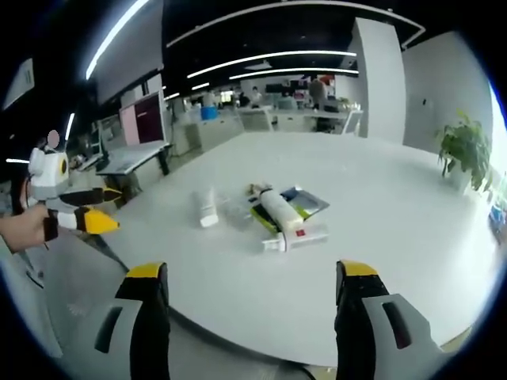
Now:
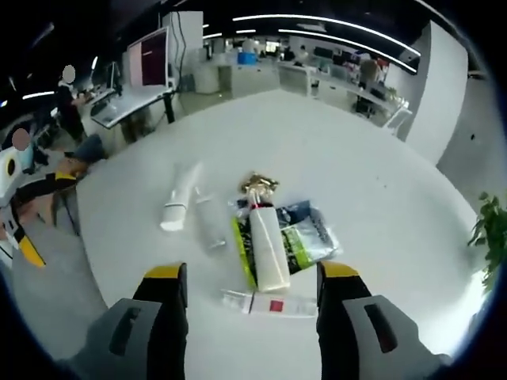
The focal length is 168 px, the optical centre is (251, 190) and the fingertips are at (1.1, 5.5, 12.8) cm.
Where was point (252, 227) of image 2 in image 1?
[264, 202]
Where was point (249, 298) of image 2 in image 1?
[282, 237]
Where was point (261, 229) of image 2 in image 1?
[270, 198]
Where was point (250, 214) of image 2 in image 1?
[260, 199]
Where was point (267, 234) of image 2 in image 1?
[276, 199]
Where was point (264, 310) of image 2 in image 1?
[294, 238]
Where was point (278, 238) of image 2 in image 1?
[284, 202]
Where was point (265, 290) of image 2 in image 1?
[289, 226]
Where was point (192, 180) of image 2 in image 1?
[211, 195]
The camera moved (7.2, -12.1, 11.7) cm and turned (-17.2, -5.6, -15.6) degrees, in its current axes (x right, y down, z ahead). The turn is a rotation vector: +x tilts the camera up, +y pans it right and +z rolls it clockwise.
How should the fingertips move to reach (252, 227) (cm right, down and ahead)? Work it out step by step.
In image 1: (264, 202)
Lens distortion: small
Corrected for the turn = (264, 202) rotated by (17.2, 5.6, 15.6) degrees = (284, 157)
Parallax in y = 157 − 227 = -70 px
Pixels from centre = 157 − 190 = -33 px
Depth = (focal length × move down − pixels from centre × move ahead) / parallax = (168 × (-12.1) − (-33) × 11.7) / (-70) = (-2032.8 − (-386.1)) / (-70) = -1646.7 / (-70) = 23.5 cm
Right of the camera = (x − centre x) × depth / focal length = (252 − 251) × 23.5 / 168 = 0.1 cm
Down from the camera = (y − centre y) × depth / focal length = (227 − 190) × 23.5 / 168 = 5.2 cm
From the fingertips = (right, down, depth) − fingertips = (0.1, 5.2, 23.5) − (1.1, 5.5, 12.8) = (-1.0, -0.3, 10.7) cm
Would the fingertips close on that exact spot? no
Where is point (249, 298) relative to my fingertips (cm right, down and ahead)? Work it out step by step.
In image 1: (282, 237)
Lens distortion: too large to triangulate
Depth by eye ≈ 17.0 cm
Right of the camera ≈ -0.1 cm
Down from the camera ≈ 12.8 cm
From the fingertips = (right, down, depth) − fingertips = (-0.1, 12.8, 17.0) − (1.1, 5.5, 12.8) = (-1.2, 7.3, 4.2) cm
Would the fingertips close on that exact spot? no
